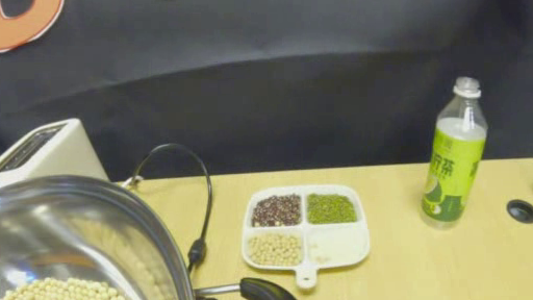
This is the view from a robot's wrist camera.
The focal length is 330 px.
distance from camera to the green bottle? (in centimeters) No need to be exact.
Answer: 30 centimetres
please estimate depth for the seasoning tray
(in centimeters) No need to be exact.
Answer: 39 centimetres
Grasp planning: width of the seasoning tray? (in centimeters) No need to be exact.
Answer: 16 centimetres
